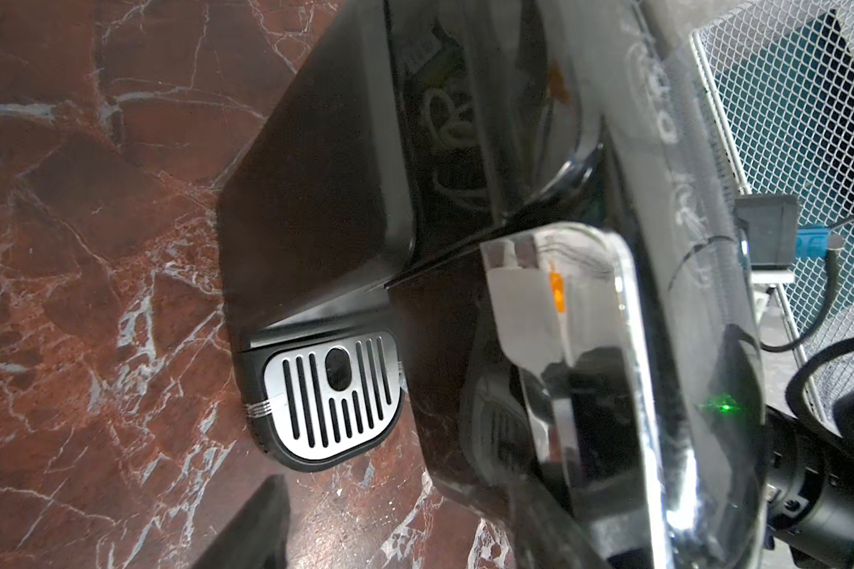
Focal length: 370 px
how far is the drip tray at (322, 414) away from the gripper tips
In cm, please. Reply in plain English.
Right now, the drip tray is 16.3 cm from the gripper tips.
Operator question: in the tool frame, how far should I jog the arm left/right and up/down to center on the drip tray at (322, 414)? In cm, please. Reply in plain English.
To center the drip tray at (322, 414) on the tool axis, the gripper moves 5.1 cm to the left and 9.7 cm down.
